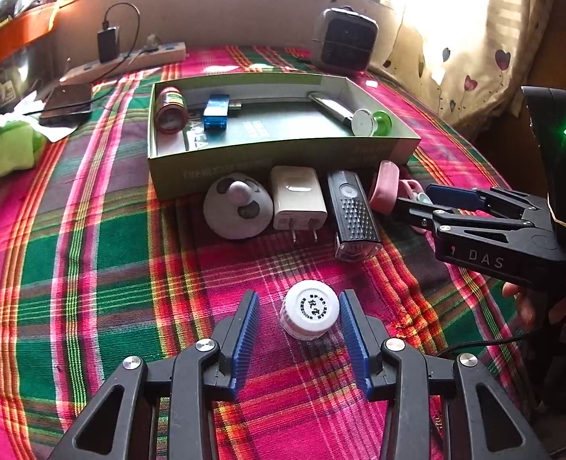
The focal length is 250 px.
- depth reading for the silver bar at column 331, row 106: 10 inches
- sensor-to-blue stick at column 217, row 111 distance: 8 inches
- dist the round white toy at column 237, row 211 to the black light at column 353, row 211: 3 inches
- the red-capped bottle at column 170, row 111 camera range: 7 inches
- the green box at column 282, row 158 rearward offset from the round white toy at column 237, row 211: 1 inch
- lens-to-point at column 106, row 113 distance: 9 inches
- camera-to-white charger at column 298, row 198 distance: 6 inches
